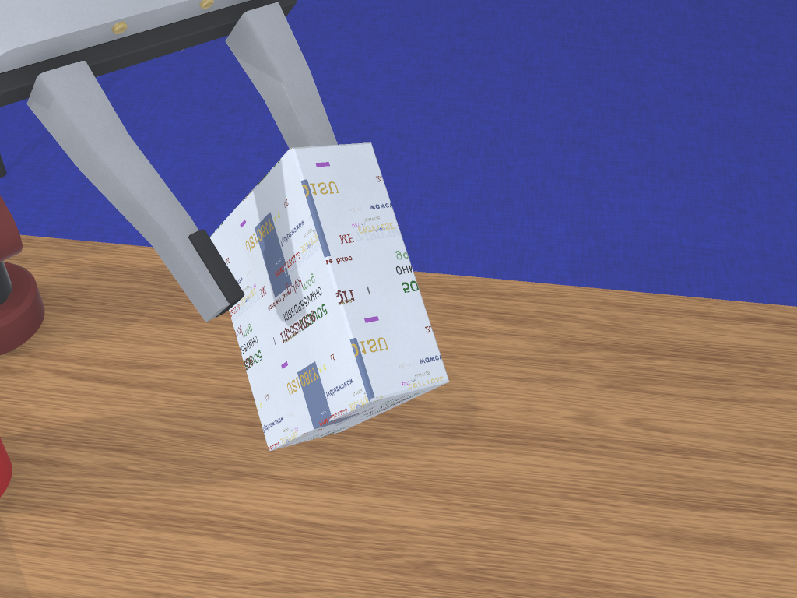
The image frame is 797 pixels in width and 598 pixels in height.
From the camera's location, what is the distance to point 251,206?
0.311 m

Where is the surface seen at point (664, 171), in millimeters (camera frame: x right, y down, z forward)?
(628, -301, 2216)

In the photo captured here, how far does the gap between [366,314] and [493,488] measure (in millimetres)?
420

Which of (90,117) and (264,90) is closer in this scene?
(90,117)

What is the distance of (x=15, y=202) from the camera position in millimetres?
2106

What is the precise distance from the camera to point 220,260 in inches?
11.50

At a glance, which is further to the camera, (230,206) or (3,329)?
(230,206)

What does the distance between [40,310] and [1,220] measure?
9.9cm

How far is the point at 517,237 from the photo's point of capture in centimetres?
203.2

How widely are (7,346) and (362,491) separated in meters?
0.317

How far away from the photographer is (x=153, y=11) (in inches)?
11.81

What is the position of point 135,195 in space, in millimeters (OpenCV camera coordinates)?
(-80, -31, 286)

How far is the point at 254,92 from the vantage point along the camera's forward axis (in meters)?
2.458

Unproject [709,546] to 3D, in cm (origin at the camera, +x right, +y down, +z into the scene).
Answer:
(21.1, 16.8, 63.7)

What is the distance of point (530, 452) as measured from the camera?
27.30 inches

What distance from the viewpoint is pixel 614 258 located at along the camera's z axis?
78.11 inches

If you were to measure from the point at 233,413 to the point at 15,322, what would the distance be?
7.62 inches

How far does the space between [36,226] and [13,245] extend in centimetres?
141.4

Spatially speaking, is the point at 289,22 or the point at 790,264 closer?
the point at 790,264

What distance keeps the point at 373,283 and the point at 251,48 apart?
0.351ft

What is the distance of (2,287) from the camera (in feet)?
2.456

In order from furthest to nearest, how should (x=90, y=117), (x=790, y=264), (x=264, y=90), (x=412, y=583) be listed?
(x=790, y=264), (x=412, y=583), (x=264, y=90), (x=90, y=117)

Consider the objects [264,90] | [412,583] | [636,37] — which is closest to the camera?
[264,90]
